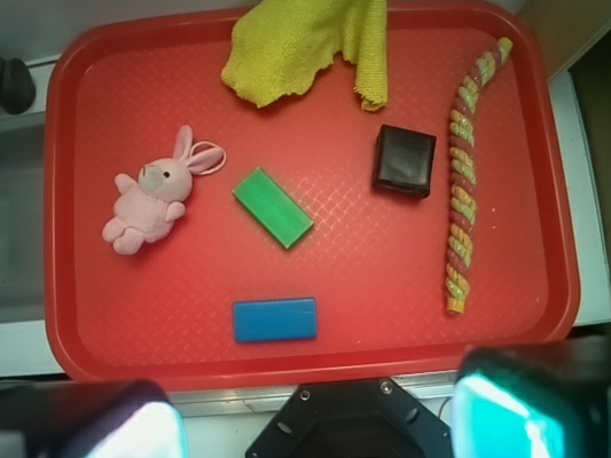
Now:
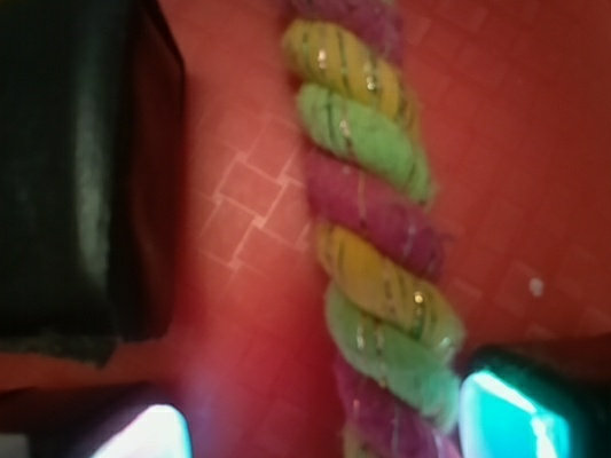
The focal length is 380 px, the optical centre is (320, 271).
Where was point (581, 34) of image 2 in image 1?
[520, 162]
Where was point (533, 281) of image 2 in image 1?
[492, 208]
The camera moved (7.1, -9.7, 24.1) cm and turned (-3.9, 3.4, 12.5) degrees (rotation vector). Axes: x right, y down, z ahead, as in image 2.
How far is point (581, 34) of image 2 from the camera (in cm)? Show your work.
Match in image 1: (520, 162)
Lens distortion: too large to triangulate
Depth ≈ 6.8 cm
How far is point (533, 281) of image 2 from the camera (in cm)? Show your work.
Match in image 1: (492, 208)
Lens distortion: small
With the camera's turn undone = (492, 208) rotated by (3.9, -3.4, -12.5) degrees = (448, 150)
Shift in y = 150 - 281 = -131 px
Pixels from centre = 150 - 271 = -121 px
Depth = (focal length · move down - pixels from centre · move ahead) / shift = (380 · (-9.7) - (-121) · 24.1) / (-131) = (-3686 - (-2916.1)) / (-131) = -769.9 / (-131) = 5.9 cm
